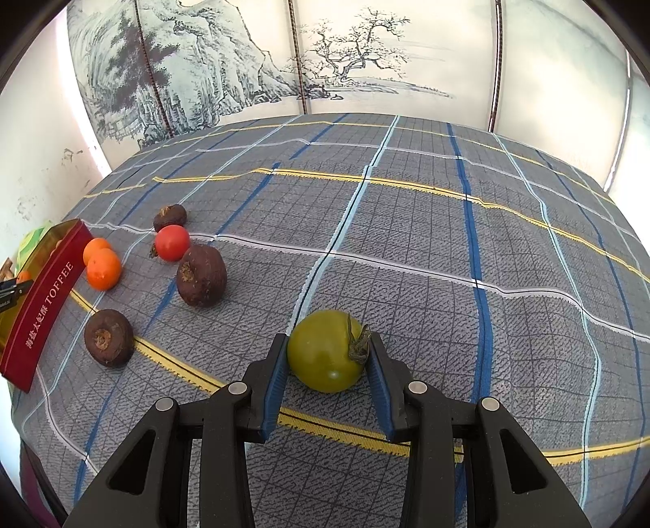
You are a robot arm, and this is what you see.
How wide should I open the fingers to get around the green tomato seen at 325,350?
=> 36 mm.
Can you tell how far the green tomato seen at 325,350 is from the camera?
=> 102 mm.
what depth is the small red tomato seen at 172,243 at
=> 172 mm.
